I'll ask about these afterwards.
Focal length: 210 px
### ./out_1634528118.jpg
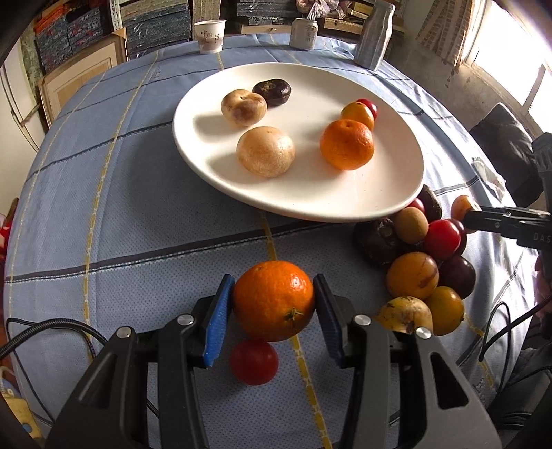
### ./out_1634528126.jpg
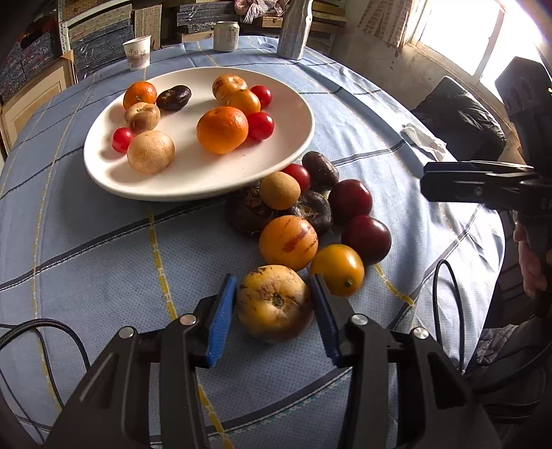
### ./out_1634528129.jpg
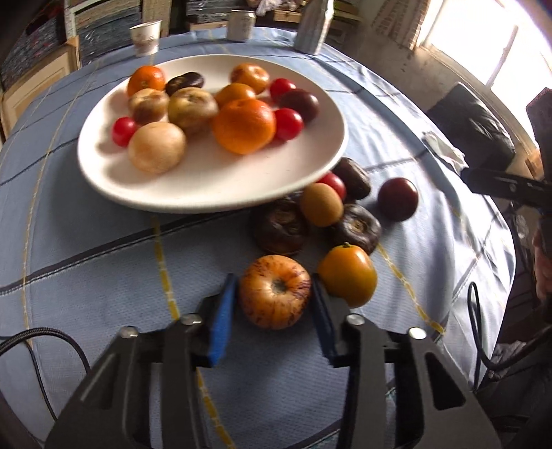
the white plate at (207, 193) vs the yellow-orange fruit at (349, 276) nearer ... The yellow-orange fruit.
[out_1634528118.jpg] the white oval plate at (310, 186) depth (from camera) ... 16.8 centimetres.
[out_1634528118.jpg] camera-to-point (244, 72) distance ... 22.2 centimetres.
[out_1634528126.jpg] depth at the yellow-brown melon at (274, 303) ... 10.6 centimetres.
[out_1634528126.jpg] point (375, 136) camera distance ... 27.8 centimetres.
